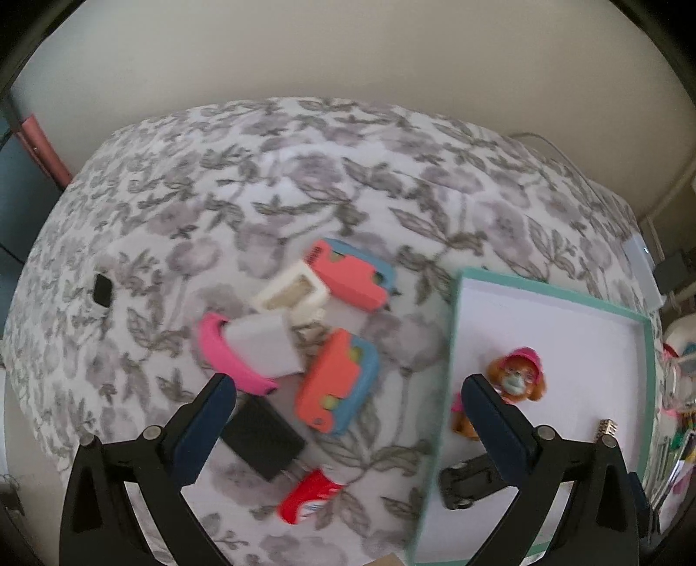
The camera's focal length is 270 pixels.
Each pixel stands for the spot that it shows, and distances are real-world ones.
From the spot at pixel x=203, y=179 to the spot at pixel x=340, y=410 it is 12.1 in.
From where the picture was taken, the spot at pixel x=310, y=83 is about 13.3 in away.
Between the spot at pixel x=249, y=484 and the spot at pixel x=364, y=501, the distance is 3.4 in.
In this image, the depth of the spot at pixel x=249, y=484 is roughly 6.2 in.
For the spot at pixel x=363, y=90 versus the spot at pixel x=340, y=410, closer to the camera is the spot at pixel x=340, y=410.
